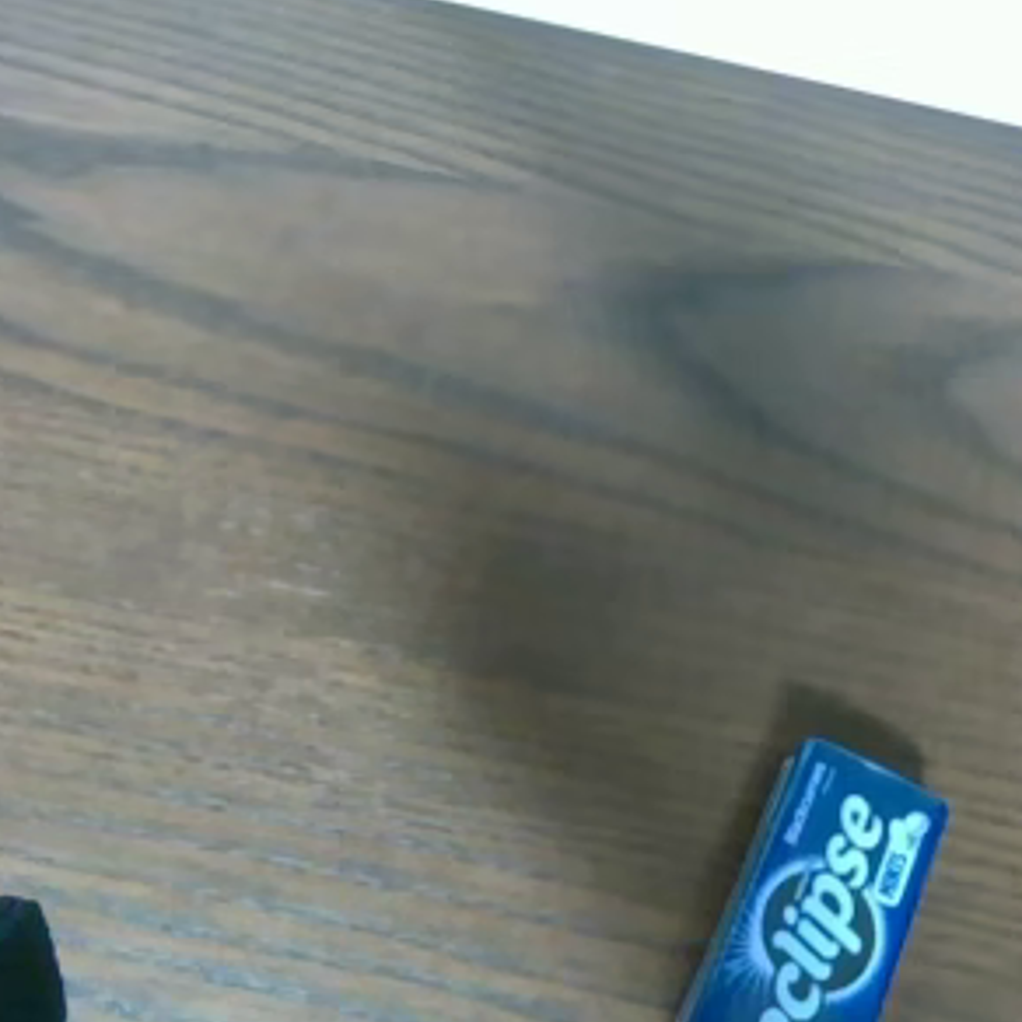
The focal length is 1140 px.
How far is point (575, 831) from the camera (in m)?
0.278
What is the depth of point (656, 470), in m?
0.313
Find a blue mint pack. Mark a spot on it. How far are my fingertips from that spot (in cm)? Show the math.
Where the fingertips would meet: pixel (562, 964), depth ~ 9.5 cm
Blue mint pack: pixel (799, 960), depth ~ 25.2 cm
Forward = object depth - fingertip depth = 25.2 - 9.5 = 15.7 cm
Right of the fingertips ~ 5.1 cm
Down from the fingertips ~ 5.5 cm
Distance = sqrt(forward**2 + right**2 + down**2) = sqrt(15.7**2 + 5.1**2 + 5.5**2) = 17.4 cm
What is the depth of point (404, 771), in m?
0.277
